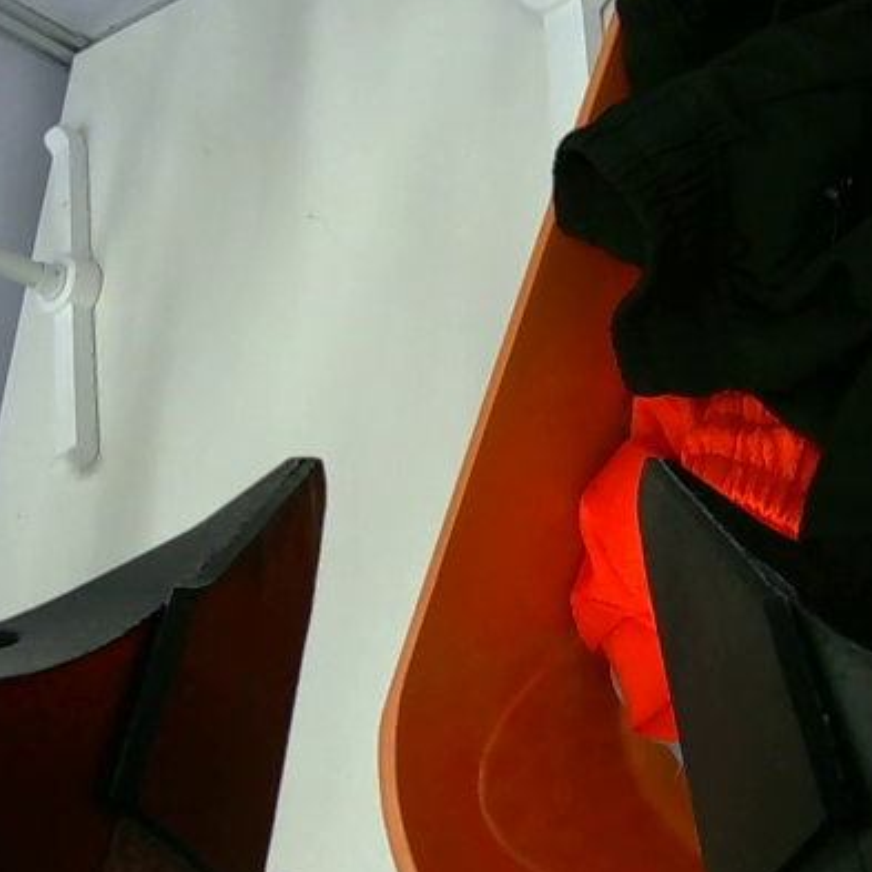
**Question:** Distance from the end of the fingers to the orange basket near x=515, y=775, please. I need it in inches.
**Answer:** 8.3 in.

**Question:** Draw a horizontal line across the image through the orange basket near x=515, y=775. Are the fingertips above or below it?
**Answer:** Above.

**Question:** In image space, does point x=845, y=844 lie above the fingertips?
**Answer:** No.

